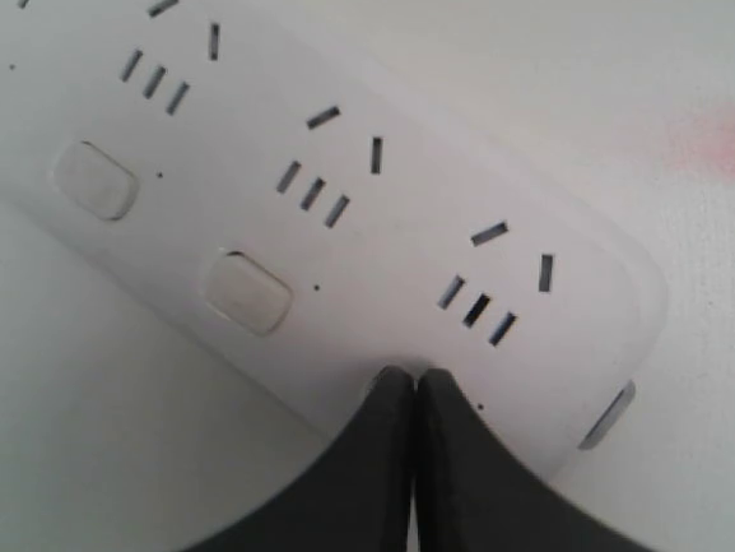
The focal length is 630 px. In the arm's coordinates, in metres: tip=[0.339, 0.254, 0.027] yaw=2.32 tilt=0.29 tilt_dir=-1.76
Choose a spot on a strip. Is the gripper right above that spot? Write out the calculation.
Strip: pixel (384, 236)
Spot straight below the gripper: (431, 401)
Error right in the image ≈ -0.009 m
Error up in the image ≈ 0.040 m
Image right, in the arm's axes = (cos(yaw), sin(yaw)) = (cos(2.32), sin(2.32)) = (-0.681, 0.732)
Image up, in the arm's axes = (-sin(yaw), cos(yaw)) = (-0.732, -0.681)
Move = error right × image right + error up × image up = -0.009 × (-0.681, 0.732) + 0.040 × (-0.732, -0.681) = (-0.023, -0.034) m
Goal = tip + move = (0.339, 0.254) + (-0.023, -0.034) = (0.316, 0.220) m
Distance to move = √((-0.023)² + (-0.034)²) = 0.041 m
Lined up (within 0.02 m)? 0.041 ≥ 0.02, so no
